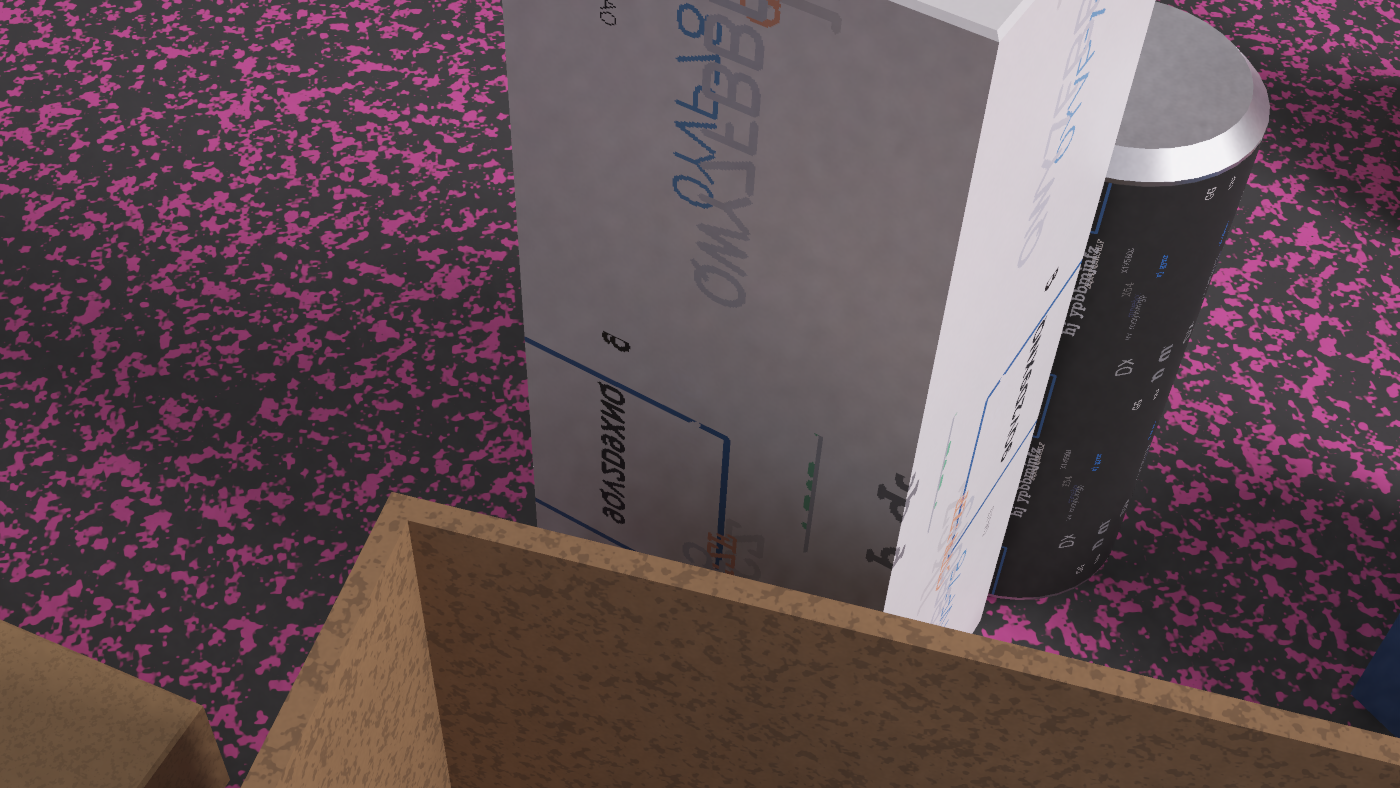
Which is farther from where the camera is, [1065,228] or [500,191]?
[500,191]

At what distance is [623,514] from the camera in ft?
0.979

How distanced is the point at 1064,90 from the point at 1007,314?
0.140 ft

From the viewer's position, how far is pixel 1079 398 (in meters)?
0.329

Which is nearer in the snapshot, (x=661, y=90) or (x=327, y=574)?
(x=661, y=90)

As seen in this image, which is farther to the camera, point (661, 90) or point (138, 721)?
point (138, 721)

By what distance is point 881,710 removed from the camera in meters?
0.250

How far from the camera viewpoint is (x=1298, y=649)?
1.246ft

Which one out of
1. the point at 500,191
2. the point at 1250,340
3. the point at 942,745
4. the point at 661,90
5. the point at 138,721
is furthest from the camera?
the point at 500,191

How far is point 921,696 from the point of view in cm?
24.4

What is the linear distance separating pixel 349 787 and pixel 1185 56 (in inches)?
7.60

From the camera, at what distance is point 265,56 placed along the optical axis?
0.511 meters

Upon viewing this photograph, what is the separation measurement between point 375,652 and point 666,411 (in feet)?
0.198

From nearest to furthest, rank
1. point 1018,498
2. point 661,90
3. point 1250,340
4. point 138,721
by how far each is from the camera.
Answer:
point 661,90 → point 138,721 → point 1018,498 → point 1250,340

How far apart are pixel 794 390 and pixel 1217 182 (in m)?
0.095

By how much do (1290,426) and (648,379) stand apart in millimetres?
223

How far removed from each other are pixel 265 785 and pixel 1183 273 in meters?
0.186

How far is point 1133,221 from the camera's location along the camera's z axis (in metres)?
0.294

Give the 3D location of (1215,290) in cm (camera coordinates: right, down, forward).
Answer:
(14.1, -2.8, 45.6)

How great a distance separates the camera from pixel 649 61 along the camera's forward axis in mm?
221

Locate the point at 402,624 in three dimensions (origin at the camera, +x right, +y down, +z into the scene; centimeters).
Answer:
(-4.6, 3.5, 25.6)

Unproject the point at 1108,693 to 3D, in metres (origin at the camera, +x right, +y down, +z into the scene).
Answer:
(0.056, 0.041, 0.231)

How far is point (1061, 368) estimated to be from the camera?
32.3cm
